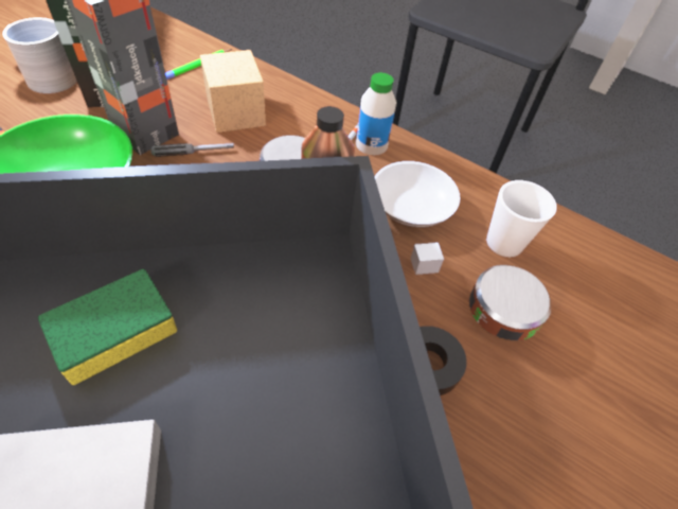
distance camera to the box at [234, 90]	26.8 inches
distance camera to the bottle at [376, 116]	26.2 inches
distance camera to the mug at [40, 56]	28.0 inches
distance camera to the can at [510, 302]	20.8 inches
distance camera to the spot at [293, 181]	20.8 inches
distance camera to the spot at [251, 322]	20.7 inches
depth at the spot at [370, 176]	20.2 inches
